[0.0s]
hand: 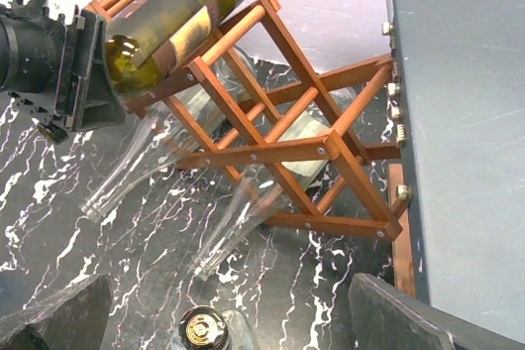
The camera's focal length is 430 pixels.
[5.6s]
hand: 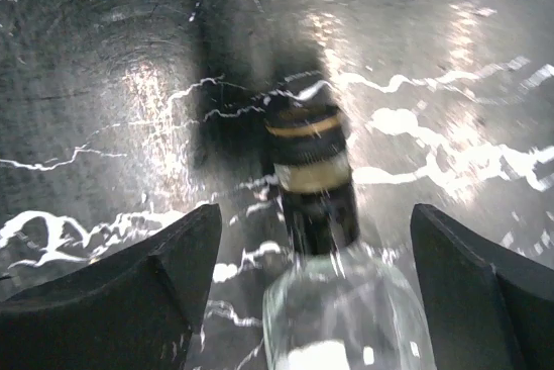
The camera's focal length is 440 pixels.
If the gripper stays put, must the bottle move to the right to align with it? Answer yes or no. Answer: No
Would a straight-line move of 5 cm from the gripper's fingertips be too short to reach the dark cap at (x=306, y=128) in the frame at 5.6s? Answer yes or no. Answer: No
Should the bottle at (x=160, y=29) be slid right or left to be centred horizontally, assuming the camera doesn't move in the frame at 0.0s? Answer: Right
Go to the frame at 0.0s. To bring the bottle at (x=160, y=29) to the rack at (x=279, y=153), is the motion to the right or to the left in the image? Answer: Right
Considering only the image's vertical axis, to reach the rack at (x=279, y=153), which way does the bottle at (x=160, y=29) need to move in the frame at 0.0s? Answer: Down
